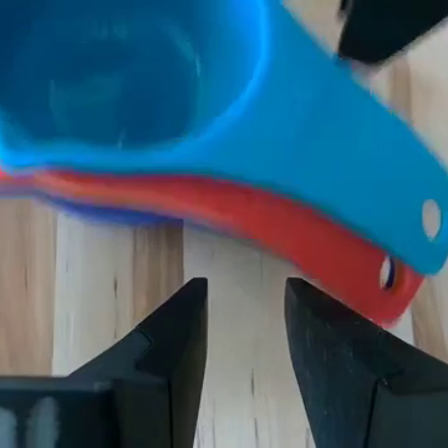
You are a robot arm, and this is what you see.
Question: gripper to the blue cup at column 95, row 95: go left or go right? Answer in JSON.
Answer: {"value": "left"}

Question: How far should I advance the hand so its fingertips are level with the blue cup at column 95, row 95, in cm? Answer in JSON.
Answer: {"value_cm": 2.5}

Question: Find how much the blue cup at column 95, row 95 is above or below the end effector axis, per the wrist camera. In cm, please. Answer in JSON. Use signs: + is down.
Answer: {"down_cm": -5.2}

